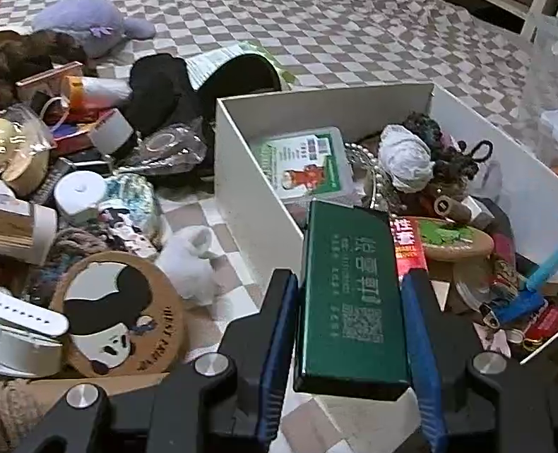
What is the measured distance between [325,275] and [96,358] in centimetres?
22.6

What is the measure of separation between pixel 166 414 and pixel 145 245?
11.06 inches

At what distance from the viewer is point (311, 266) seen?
0.12 meters

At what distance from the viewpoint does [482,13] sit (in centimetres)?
115.9

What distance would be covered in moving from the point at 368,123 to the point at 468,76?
1.569ft

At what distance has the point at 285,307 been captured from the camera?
0.11m

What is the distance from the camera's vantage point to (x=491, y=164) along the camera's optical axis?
40.8cm

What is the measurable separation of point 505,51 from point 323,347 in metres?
1.09

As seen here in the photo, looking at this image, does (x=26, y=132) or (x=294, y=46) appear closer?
(x=26, y=132)

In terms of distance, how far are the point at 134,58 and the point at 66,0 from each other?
0.529 ft

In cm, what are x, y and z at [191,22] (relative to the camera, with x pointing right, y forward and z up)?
(-18.4, 77.4, 39.2)

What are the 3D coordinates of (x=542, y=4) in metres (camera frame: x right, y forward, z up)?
(0.689, 0.882, 0.581)

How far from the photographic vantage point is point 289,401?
0.956ft

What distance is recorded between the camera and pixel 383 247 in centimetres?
12.8

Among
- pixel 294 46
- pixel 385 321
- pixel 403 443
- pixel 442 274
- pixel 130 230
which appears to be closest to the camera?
pixel 385 321

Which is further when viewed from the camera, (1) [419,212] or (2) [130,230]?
(1) [419,212]

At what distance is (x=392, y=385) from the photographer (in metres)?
0.10

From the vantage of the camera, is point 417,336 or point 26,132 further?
point 26,132

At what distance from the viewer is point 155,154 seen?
1.320 feet

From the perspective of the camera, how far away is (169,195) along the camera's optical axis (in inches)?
17.11

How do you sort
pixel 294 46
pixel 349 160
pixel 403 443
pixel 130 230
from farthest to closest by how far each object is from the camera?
pixel 294 46 → pixel 349 160 → pixel 130 230 → pixel 403 443

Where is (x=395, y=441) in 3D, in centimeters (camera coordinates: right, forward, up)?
(5.9, 21.3, -12.1)

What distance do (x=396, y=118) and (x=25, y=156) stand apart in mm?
395
